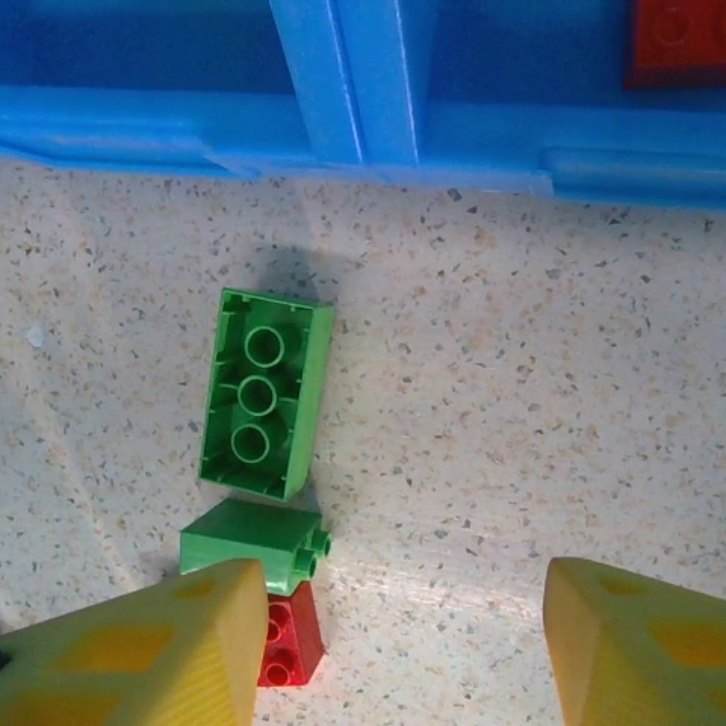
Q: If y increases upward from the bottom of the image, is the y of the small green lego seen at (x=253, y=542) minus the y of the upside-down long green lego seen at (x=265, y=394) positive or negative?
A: Negative.
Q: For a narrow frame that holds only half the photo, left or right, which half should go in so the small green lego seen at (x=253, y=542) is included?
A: Left.
